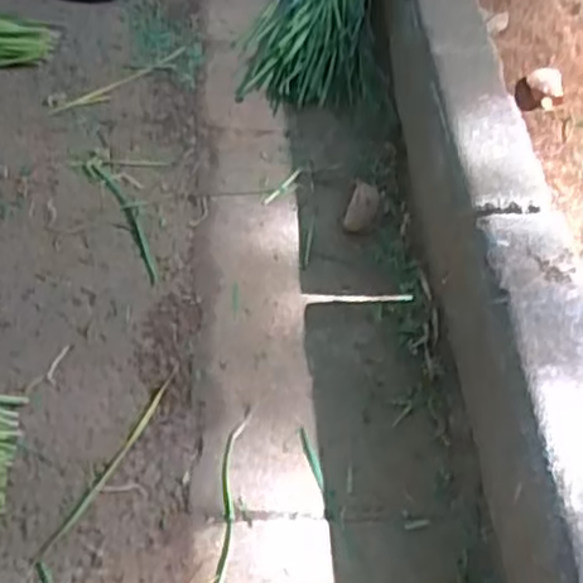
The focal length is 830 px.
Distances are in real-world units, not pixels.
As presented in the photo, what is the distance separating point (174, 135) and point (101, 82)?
0.449 feet

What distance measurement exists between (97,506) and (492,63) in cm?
61.6

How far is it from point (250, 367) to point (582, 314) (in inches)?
11.88

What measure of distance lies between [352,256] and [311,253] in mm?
46

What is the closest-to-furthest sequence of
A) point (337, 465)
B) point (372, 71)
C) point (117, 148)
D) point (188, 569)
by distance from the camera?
1. point (188, 569)
2. point (337, 465)
3. point (117, 148)
4. point (372, 71)

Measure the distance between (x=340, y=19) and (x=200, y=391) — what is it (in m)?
0.604

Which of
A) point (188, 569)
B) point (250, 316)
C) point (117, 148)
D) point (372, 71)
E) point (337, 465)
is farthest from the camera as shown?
point (372, 71)

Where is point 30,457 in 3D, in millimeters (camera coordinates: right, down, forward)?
(-224, 142, 708)

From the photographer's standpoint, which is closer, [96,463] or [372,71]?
[96,463]

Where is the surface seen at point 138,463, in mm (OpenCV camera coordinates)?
(-133, 149, 718)

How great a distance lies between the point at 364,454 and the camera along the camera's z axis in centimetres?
75.6

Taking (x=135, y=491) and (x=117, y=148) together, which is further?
(x=117, y=148)

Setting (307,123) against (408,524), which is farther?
(307,123)

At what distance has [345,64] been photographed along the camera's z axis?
1.072m

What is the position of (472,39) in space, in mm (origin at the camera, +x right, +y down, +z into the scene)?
(210, -293, 971)

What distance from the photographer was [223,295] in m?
0.842

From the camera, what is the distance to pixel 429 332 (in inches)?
33.12

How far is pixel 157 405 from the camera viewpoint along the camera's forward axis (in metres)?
0.757

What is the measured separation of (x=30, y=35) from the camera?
1.040 meters

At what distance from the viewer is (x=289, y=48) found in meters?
1.083

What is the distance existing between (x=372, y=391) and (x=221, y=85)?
1.567ft

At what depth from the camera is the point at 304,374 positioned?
0.801m

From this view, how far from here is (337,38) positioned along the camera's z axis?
1106 mm
